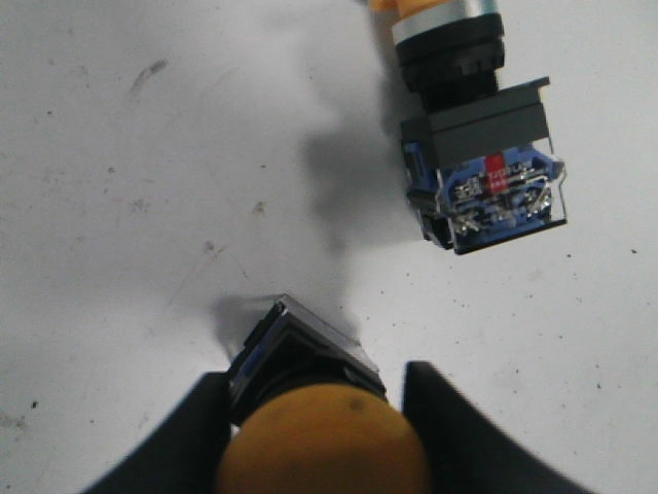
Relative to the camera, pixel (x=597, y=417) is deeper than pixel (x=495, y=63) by 4.5 centimeters.
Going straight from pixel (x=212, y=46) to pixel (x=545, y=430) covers 17.6 centimeters.
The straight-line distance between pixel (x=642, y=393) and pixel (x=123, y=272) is 19.0 centimeters.
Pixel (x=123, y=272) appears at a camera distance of 16.3 centimeters.
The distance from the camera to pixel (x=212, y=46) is 15.8 centimeters.
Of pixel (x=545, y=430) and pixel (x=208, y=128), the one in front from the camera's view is pixel (x=208, y=128).
